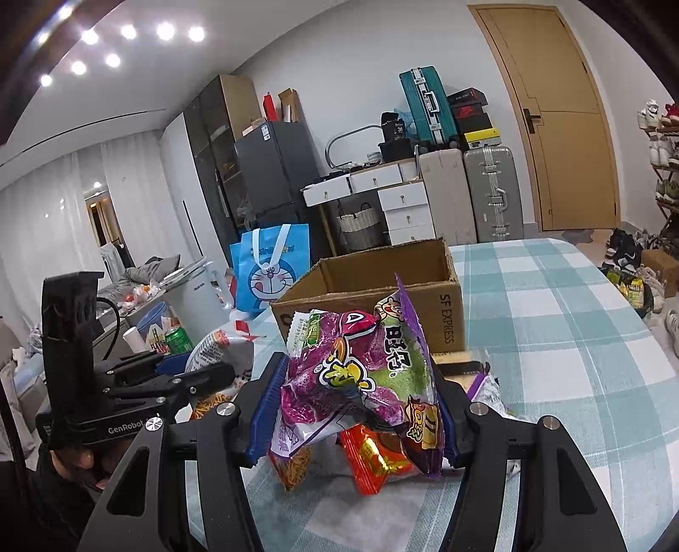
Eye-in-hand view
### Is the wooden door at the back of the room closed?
Yes, the wooden door is closed.

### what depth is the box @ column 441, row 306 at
0.221 m

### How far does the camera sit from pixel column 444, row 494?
0.142 m

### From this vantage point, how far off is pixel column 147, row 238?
2.999 m

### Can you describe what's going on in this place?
A gripper is holding a colorful snack packet over a table with a checkered cloth, with more packets and a carton nearby. Another black gripper device is being held by a hand on the left. Behind them is a cluttered room with suitcases, drawers, a dark refrigerator-like cabinet, a wooden door and shelves of shoes.

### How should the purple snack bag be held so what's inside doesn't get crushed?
Grip it gently and avoid squeezing hard, since the packaging is soft and crinkly.

